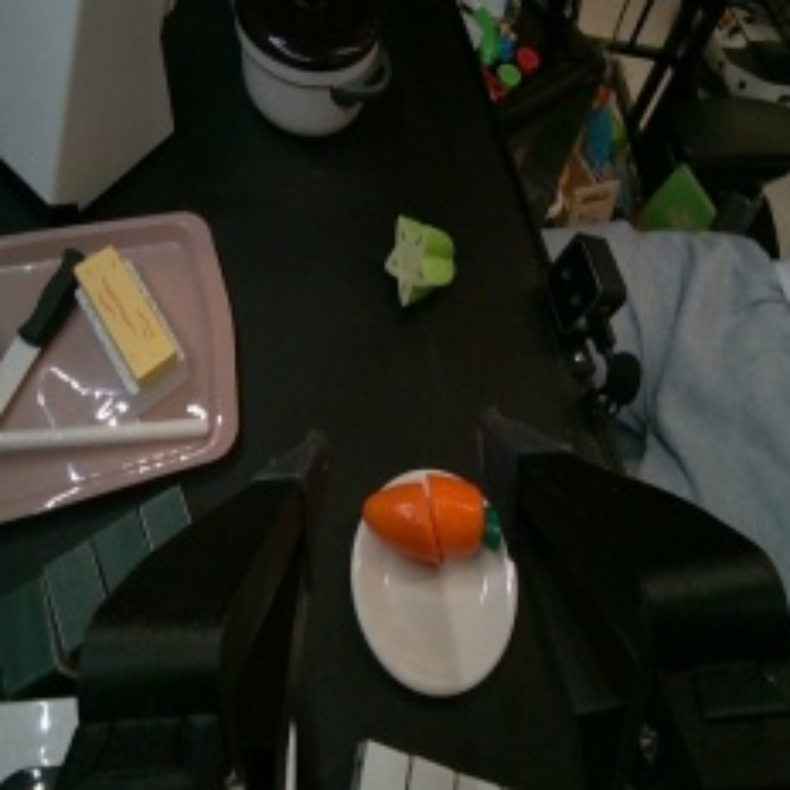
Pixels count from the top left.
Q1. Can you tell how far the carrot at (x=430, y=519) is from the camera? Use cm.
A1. 24.6

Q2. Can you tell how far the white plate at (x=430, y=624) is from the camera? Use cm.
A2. 25.1

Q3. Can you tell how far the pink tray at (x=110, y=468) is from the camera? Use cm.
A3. 25.3

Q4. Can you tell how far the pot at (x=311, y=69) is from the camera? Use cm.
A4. 32.5

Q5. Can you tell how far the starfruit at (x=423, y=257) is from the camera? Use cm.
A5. 31.4

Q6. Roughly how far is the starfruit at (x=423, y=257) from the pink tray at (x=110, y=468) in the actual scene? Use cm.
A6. 18.5

